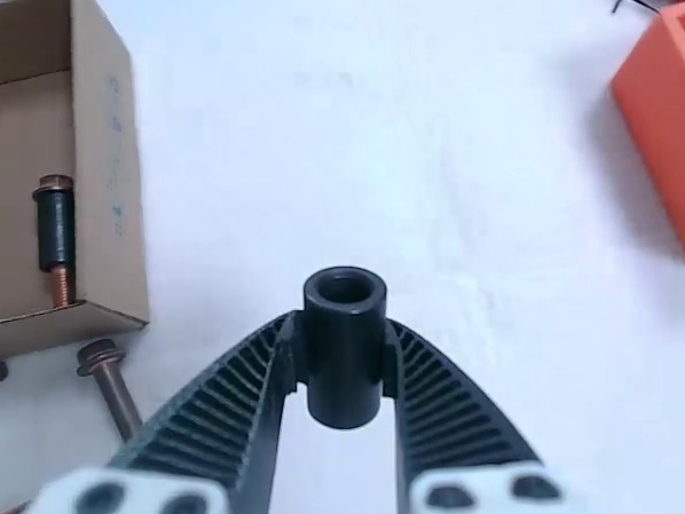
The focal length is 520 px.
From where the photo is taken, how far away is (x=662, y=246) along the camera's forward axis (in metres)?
0.226

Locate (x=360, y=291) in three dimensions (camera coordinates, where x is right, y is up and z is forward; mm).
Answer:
(5, -9, 139)

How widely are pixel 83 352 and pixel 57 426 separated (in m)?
0.036

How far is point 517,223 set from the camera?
236mm

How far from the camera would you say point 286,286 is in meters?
0.239

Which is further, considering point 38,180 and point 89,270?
point 38,180

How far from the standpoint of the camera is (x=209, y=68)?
10.98 inches

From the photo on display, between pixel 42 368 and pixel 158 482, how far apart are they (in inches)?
7.81

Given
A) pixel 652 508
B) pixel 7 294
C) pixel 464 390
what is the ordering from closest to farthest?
1. pixel 464 390
2. pixel 652 508
3. pixel 7 294

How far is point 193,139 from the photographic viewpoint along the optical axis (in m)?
0.267

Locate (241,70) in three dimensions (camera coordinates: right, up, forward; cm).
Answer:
(-5.4, 9.9, 27.6)

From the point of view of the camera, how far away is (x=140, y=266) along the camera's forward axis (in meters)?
0.242

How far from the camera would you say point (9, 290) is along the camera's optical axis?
0.252 meters

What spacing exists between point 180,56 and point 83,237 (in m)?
0.131

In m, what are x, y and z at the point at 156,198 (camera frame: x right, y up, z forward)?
(-0.092, 0.029, 0.260)

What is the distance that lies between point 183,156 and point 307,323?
16.7 cm

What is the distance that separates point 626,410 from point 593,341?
0.097ft

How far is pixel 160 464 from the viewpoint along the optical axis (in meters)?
0.084

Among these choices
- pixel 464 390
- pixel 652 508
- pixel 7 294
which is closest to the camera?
pixel 464 390

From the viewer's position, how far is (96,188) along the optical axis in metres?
0.216

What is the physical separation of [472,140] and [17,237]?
0.749 feet
